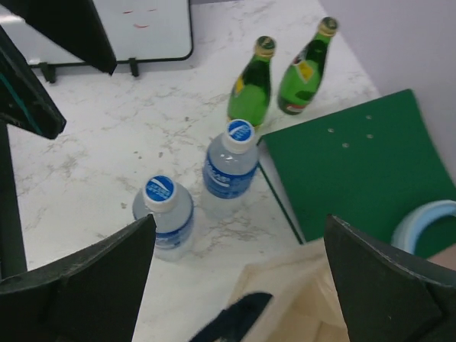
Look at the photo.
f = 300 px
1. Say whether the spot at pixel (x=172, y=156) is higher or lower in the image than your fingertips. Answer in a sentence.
The spot at pixel (x=172, y=156) is higher in the image.
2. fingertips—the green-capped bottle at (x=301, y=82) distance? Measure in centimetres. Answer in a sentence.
Measured at the fingertips, my distance to the green-capped bottle at (x=301, y=82) is 41.2 centimeters.
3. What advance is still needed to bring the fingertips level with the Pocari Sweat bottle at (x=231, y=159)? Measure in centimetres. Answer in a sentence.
Depth-wise, along the approach, the Pocari Sweat bottle at (x=231, y=159) lies in front of the fingers by 14.6 centimeters.
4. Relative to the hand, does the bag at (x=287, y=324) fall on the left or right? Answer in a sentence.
For alignment with the bag at (x=287, y=324), the direction of travel is right.
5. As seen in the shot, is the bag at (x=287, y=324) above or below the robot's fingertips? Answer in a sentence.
In the shot, the bag at (x=287, y=324) is below the robot's fingertips.
